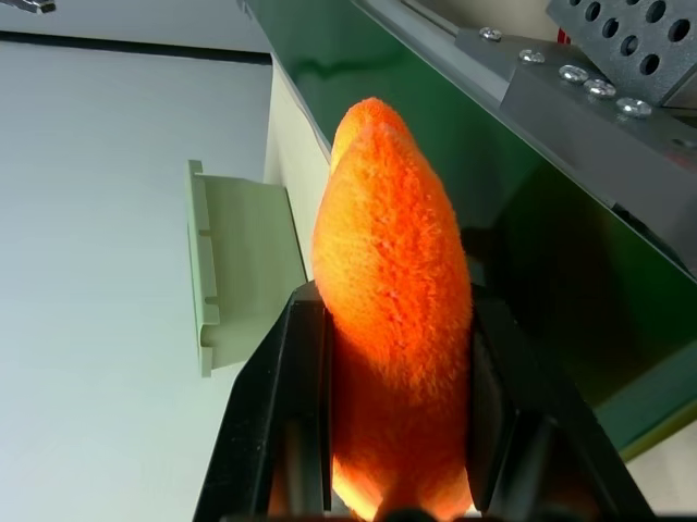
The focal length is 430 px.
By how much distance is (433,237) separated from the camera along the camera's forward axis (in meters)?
0.067

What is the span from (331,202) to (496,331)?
0.035 meters

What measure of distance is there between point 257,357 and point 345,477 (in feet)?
0.090

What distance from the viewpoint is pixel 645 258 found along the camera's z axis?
0.085 meters

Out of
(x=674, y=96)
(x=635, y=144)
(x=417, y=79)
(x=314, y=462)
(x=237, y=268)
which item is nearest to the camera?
(x=314, y=462)

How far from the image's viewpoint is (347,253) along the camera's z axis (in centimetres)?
6.9

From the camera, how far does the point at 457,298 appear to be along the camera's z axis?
70mm

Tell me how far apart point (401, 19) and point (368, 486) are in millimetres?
174

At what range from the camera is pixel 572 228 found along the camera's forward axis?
9.7 centimetres

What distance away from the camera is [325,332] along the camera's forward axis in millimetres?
70

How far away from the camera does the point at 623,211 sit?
0.090 m

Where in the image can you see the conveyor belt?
[437, 140]

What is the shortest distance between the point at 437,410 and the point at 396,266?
24 mm

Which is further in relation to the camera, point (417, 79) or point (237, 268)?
point (237, 268)

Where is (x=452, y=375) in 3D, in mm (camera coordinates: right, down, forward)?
(17, 18, 68)

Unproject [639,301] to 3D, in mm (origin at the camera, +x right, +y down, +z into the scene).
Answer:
(59, 8, 86)

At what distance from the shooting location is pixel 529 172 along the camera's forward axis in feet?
0.365

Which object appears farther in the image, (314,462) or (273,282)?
(273,282)
